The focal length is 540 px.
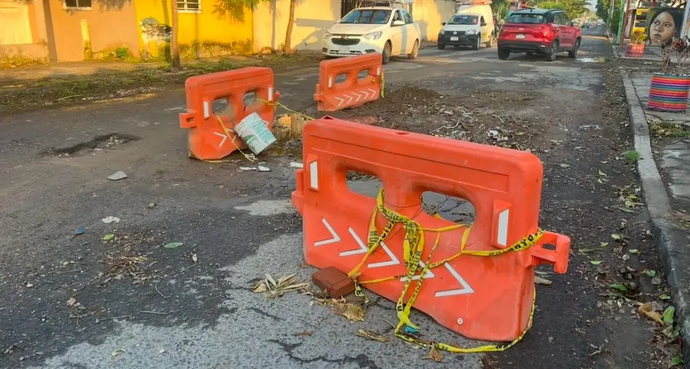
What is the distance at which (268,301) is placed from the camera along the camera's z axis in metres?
3.45

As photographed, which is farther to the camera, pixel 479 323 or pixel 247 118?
pixel 247 118

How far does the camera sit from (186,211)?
16.5 feet

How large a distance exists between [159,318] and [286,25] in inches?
798

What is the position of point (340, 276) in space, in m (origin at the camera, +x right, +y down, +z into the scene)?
(-0.03, 0.61, 3.60)

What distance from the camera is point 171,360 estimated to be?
9.33ft

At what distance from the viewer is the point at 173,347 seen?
9.68 feet

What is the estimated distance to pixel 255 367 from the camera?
110 inches

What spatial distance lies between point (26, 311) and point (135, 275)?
0.69 meters

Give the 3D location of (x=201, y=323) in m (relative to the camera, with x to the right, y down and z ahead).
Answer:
(-0.85, 0.82, 3.19)

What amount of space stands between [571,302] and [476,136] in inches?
191

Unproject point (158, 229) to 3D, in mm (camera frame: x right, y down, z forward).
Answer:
(-1598, 383, 4605)

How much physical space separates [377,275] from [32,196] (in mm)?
3864

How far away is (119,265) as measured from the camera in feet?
12.8

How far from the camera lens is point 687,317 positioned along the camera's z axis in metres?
3.20

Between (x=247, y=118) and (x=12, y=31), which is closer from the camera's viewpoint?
(x=247, y=118)

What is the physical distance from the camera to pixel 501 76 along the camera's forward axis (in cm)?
1500

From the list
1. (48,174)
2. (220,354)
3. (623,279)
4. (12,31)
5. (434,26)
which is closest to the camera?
(220,354)

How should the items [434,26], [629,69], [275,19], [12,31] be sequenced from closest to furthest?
[12,31] < [629,69] < [275,19] < [434,26]

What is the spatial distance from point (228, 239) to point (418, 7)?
32.0m

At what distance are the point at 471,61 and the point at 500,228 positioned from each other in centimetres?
1776

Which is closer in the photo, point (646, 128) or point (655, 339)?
point (655, 339)

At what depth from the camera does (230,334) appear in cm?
308
